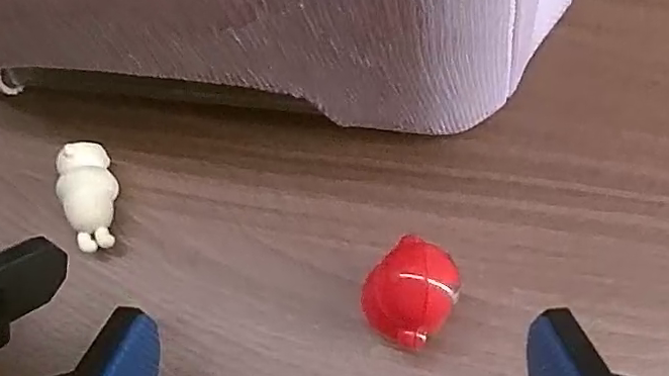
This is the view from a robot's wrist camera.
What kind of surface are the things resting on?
A brown wood-grain surface
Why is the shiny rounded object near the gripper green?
It isn't green; the shiny rounded object is red.
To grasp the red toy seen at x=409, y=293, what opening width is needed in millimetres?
21mm.
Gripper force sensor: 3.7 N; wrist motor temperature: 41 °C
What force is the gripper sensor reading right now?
The gripper force sensor reads 3.7 N.
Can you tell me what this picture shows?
A small cream-coloured figurine and a shiny red rounded object lie on a brown wood-grain surface near a pale, ribbed item, with dark and blue gripper parts at the edges.
